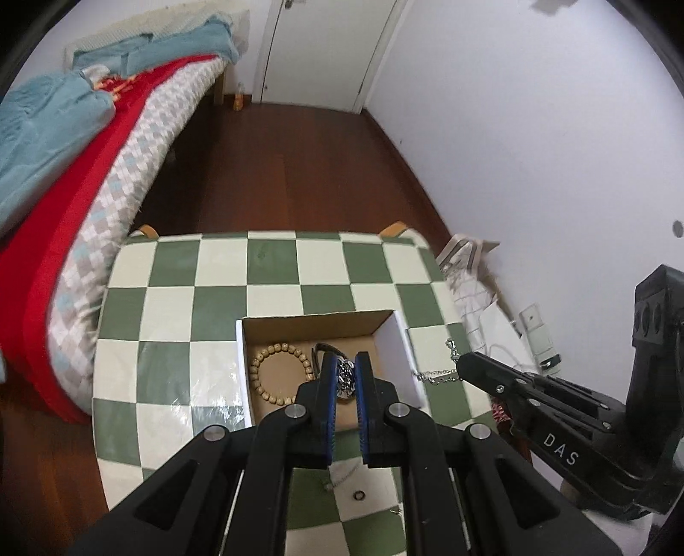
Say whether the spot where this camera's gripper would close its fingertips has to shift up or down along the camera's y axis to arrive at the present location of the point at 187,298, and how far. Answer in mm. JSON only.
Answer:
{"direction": "up", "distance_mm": 24}

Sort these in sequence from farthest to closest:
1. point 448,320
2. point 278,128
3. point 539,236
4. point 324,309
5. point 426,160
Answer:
point 278,128
point 426,160
point 539,236
point 448,320
point 324,309

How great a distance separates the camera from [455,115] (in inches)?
39.58

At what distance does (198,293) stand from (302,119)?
1.800m

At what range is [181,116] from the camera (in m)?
0.602

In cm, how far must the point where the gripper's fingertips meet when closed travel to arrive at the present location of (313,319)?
15.1

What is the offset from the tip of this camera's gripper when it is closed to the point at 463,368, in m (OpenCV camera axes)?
(0.080, 0.017, 0.027)

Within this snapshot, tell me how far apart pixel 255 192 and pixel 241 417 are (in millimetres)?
1038

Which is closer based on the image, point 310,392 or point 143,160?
point 310,392

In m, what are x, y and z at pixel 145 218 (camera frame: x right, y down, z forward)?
(-0.822, -0.297, 0.830)

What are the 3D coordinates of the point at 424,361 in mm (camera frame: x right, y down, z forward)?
(118, 103, 361)

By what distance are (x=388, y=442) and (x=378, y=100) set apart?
2238 millimetres

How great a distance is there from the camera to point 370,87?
171.8 cm

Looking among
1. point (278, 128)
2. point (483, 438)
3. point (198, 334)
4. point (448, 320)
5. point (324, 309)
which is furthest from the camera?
point (278, 128)

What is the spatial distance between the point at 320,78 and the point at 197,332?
2.150 metres

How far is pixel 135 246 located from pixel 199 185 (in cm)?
86.8

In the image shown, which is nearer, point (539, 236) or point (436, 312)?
point (436, 312)

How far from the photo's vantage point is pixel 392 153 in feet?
5.165

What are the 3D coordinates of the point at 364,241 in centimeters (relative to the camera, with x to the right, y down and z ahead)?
(3.6, -8.4, 44.8)

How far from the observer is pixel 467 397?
1.140 ft

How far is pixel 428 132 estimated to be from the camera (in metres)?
1.216

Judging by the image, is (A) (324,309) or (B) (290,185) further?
(B) (290,185)

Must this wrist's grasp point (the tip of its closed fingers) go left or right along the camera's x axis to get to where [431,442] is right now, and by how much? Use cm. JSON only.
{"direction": "right", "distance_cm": 2.5}

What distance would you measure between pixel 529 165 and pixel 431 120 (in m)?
0.702

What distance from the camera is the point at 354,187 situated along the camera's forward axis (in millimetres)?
1289

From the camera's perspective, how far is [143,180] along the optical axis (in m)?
0.417

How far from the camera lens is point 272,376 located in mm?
291
